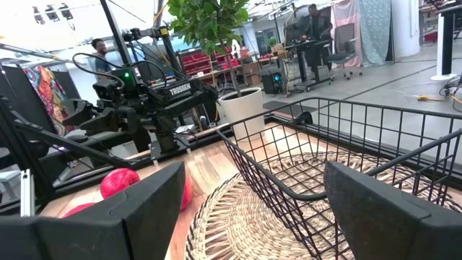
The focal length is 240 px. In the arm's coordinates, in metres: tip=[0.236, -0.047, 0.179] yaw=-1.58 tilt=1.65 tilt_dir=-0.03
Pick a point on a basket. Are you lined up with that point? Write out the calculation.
Basket: at (317, 166)
Where the gripper would land, going straight down: below the picture
Error right in the picture ≈ 0.110 m
Error up in the picture ≈ 0.317 m
Picture right, in the arm's axes = (cos(yaw), sin(yaw)) = (cos(-1.58), sin(-1.58)) = (-0.009, -1.000)
Picture up, in the arm's axes = (-sin(yaw), cos(yaw)) = (1.000, -0.009)
Move = error right × picture right + error up × picture up = 0.110 × (-0.009, -1.000) + 0.317 × (1.000, -0.009) = (0.316, -0.113) m
Target = tip + move = (0.236, -0.047) + (0.316, -0.113) = (0.552, -0.160) m
Distance to move = √(0.316² + (-0.113)²) = 0.336 m
Lined up (within 0.02 m)? 0.336 ≥ 0.02, so no
